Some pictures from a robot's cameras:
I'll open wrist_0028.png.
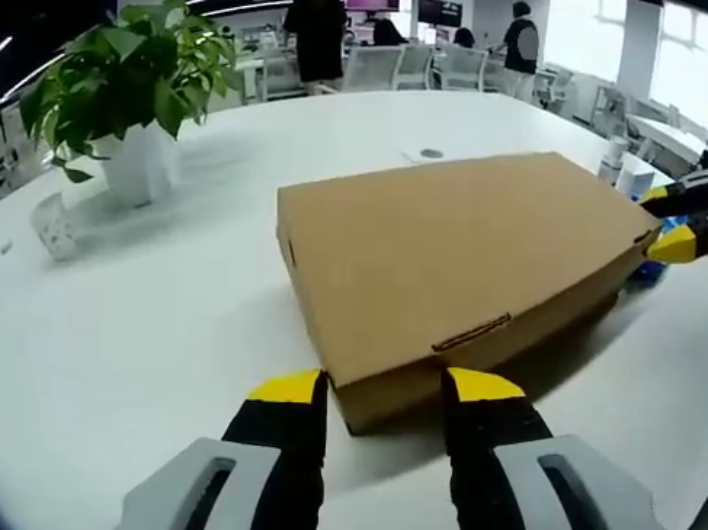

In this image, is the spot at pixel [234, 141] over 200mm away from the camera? yes
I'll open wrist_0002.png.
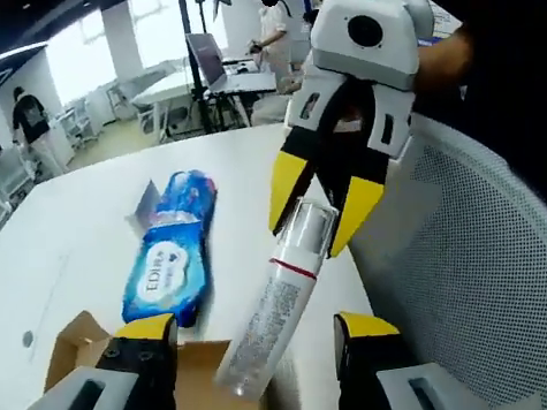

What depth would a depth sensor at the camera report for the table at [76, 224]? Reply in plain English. The estimated depth of the table at [76, 224] from the camera is 466mm.
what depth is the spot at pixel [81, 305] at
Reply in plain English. The photo places the spot at pixel [81, 305] at a depth of 293mm.
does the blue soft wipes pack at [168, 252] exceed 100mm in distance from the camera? yes
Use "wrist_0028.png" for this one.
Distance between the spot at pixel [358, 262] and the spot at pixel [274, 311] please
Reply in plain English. As the crow flies, the spot at pixel [358, 262] to the spot at pixel [274, 311] is 126mm.
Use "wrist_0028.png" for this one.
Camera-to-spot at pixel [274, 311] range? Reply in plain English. Along the camera's viewing axis, the spot at pixel [274, 311] is 247mm out.
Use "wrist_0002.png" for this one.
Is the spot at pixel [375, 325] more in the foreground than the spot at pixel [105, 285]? yes
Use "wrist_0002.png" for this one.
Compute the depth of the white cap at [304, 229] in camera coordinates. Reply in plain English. The photo places the white cap at [304, 229] at a depth of 129mm.
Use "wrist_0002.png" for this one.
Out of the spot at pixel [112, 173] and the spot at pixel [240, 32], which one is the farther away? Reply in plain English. When the spot at pixel [112, 173] and the spot at pixel [240, 32] are compared by camera distance, the farther is the spot at pixel [240, 32].
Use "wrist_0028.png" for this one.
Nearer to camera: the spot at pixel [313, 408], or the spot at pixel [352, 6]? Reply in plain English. Checking the spot at pixel [313, 408] against the spot at pixel [352, 6], the one with less depth is the spot at pixel [313, 408].
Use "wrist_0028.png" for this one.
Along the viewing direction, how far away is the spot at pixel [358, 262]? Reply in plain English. The depth of the spot at pixel [358, 262] is 149mm.
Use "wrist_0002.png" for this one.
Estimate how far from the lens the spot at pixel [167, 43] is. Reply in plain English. The photo places the spot at pixel [167, 43] at a depth of 3601mm.
